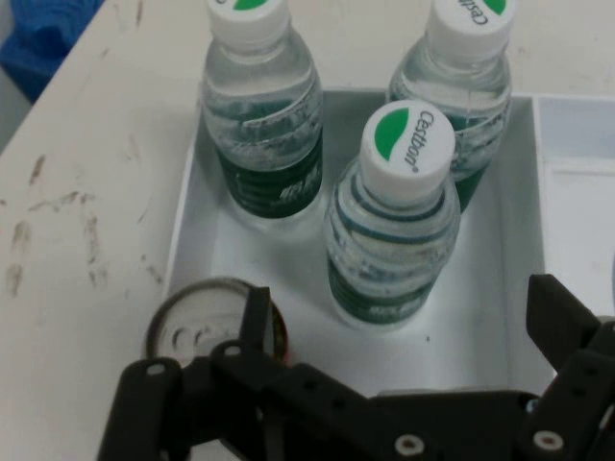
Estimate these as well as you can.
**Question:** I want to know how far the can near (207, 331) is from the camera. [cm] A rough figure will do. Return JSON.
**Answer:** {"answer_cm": 25}

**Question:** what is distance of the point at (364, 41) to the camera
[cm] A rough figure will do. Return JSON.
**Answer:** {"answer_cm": 45}

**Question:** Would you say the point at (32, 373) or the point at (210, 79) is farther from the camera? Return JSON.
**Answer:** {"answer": "point at (32, 373)"}

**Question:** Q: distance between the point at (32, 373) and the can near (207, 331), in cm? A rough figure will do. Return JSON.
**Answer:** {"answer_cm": 17}

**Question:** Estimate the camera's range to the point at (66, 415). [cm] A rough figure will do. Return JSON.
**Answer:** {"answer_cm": 35}

